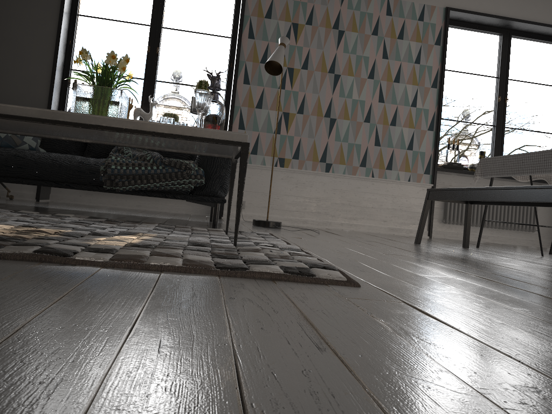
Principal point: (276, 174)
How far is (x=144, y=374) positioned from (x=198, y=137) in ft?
4.94

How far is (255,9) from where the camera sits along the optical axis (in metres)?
5.10

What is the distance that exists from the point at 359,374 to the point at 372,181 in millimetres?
4656

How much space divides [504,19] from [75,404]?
6.13 metres

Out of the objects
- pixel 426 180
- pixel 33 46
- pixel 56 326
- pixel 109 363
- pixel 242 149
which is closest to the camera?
pixel 109 363

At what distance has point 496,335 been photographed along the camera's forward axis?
96 cm

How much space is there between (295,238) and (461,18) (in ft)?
12.8

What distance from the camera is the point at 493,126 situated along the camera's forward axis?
18.8 ft

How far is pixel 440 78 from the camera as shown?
5.37 metres

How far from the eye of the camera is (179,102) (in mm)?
35505

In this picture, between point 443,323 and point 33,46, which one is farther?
point 33,46

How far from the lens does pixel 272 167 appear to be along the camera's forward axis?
4.25 m

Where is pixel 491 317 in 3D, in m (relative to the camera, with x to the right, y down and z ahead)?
(0.52, 0.34, 1.15)

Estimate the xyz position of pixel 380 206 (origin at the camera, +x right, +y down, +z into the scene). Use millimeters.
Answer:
(1141, 348, 5217)

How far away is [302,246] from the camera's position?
8.46 feet

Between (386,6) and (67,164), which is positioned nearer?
(67,164)

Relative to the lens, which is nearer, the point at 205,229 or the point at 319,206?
the point at 205,229

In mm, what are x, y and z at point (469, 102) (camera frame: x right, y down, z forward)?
(15840, -5923, 39093)

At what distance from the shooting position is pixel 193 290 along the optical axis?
1.10 metres

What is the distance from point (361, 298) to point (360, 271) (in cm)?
55

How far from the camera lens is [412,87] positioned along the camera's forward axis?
534 cm

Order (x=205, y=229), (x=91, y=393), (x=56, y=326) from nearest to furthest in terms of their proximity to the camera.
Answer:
(x=91, y=393) → (x=56, y=326) → (x=205, y=229)

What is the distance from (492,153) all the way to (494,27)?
1.52 metres
